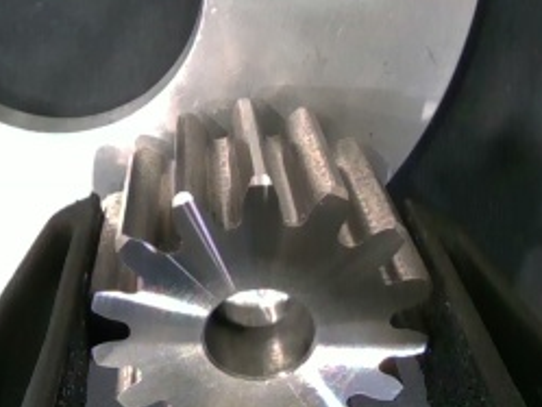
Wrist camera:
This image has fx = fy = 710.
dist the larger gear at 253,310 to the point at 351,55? About 0.047 metres apart.
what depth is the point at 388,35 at Roughly 0.124 metres.
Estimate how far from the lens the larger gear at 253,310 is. The larger gear at 253,310 sits about 0.113 metres away.
